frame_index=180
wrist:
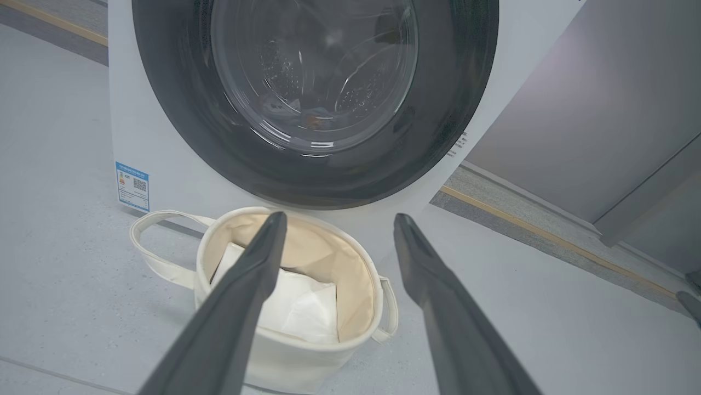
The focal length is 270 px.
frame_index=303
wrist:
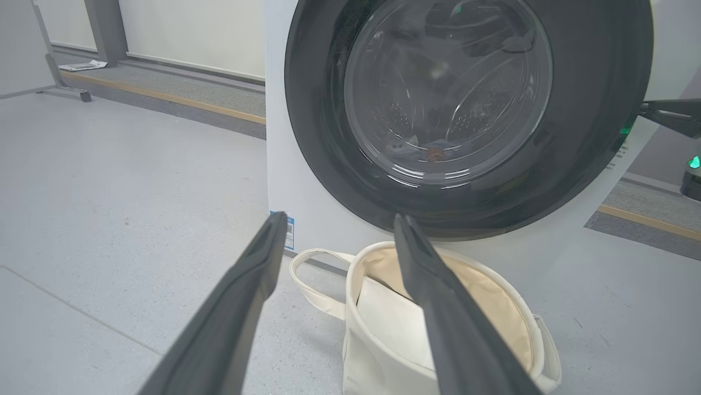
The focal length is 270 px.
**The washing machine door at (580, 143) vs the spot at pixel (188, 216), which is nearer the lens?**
The washing machine door at (580, 143)

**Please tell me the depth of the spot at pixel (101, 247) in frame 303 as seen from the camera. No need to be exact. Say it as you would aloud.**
Sixty-nine centimetres

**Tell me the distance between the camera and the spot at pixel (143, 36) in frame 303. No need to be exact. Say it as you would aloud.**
One hundred eighty centimetres

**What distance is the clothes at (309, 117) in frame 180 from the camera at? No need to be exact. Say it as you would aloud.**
Forty-eight centimetres

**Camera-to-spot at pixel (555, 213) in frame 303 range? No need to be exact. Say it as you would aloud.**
Forty-three centimetres

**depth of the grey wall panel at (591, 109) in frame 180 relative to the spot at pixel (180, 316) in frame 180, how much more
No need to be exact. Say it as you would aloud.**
Seventy-two centimetres

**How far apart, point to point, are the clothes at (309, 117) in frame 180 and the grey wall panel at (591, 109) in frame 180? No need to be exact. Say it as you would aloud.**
One hundred forty-four centimetres

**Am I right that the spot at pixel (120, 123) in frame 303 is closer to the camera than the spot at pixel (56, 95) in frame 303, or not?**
Yes

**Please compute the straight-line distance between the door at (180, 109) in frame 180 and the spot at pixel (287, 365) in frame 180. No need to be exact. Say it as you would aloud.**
Forty-one centimetres

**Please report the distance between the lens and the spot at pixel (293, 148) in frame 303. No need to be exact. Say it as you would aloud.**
Fifty-three centimetres

